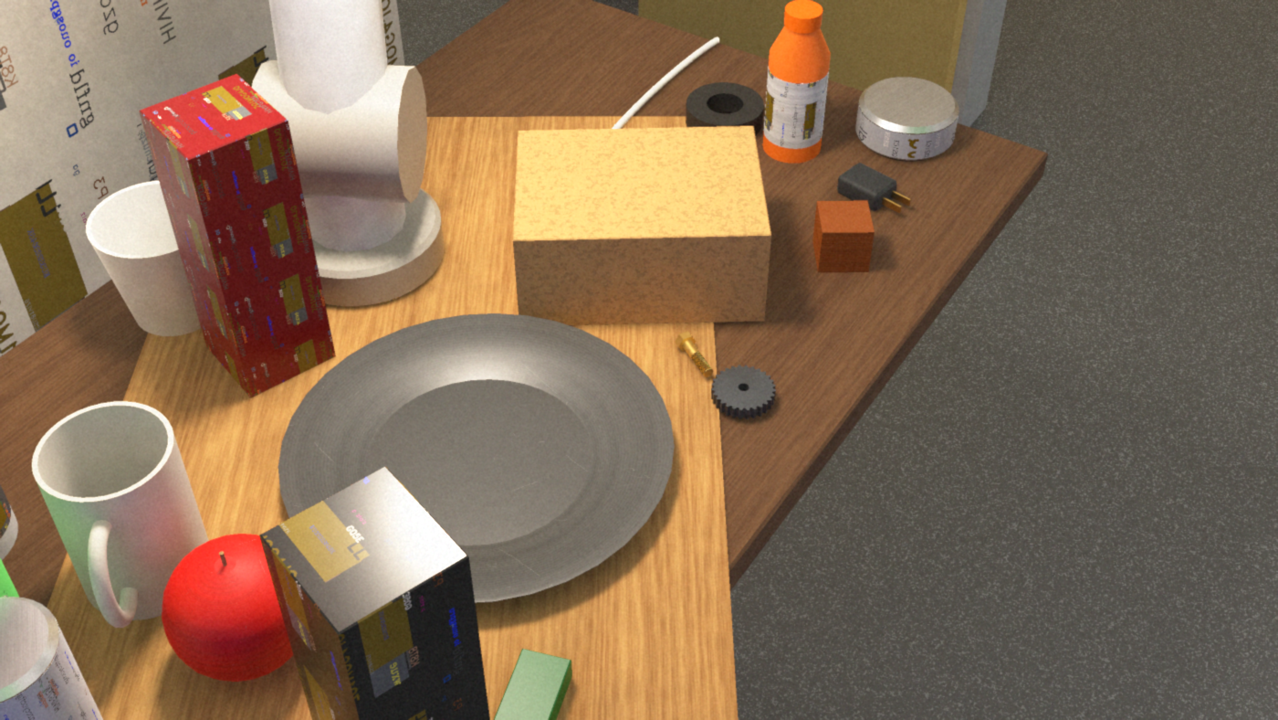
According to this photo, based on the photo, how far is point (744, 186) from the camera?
103.9 centimetres

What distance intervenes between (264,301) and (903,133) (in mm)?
547

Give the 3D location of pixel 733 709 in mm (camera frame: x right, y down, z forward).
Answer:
(54, 201, 813)

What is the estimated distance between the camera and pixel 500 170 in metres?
1.193

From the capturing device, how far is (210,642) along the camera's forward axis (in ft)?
2.553

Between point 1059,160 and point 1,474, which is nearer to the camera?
point 1,474

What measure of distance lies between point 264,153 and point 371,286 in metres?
0.183

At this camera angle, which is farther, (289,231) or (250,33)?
(250,33)

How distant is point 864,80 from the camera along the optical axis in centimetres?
233.6

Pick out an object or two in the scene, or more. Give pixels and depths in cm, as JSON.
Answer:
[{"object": "can", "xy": [906, 119], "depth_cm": 119.1}]

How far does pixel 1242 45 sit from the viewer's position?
8.434 feet

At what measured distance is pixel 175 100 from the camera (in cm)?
90.1

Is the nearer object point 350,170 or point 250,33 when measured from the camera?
point 350,170

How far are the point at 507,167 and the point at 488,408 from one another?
290mm

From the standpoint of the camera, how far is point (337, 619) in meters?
0.617

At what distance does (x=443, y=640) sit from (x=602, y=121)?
0.674 m

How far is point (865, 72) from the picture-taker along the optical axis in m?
2.324

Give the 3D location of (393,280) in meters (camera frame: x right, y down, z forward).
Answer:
(-0.183, -0.060, 1.057)
